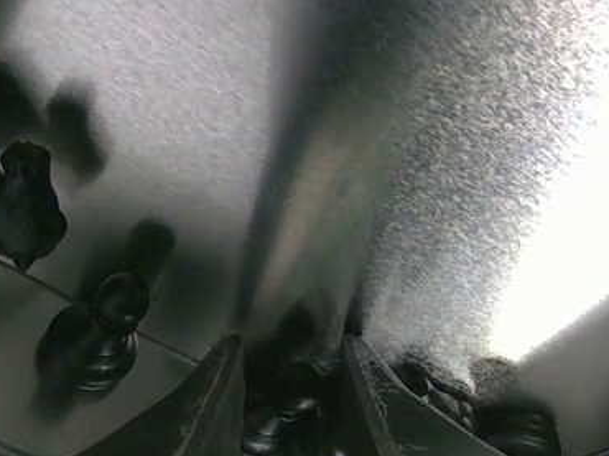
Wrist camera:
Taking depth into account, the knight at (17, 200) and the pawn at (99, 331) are 4 centimeters apart.
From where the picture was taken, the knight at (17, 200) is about 11 centimeters away.
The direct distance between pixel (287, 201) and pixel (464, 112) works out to 4 centimeters.
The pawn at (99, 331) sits 14 centimeters from the camera.
